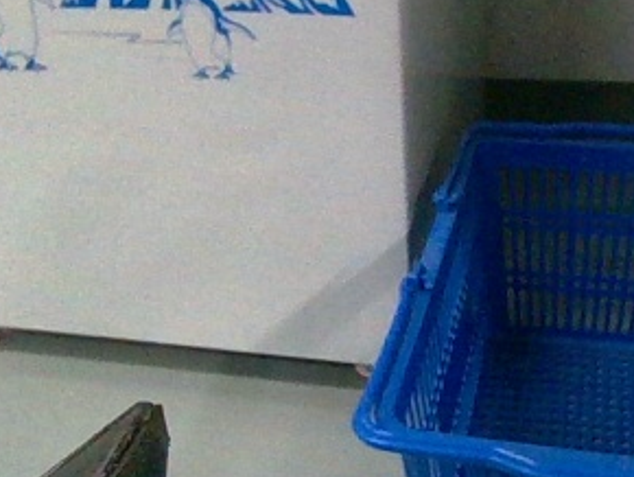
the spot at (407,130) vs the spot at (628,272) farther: the spot at (628,272)
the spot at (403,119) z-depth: 0.688 meters
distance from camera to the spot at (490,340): 0.875 meters
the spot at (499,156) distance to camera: 0.812 meters
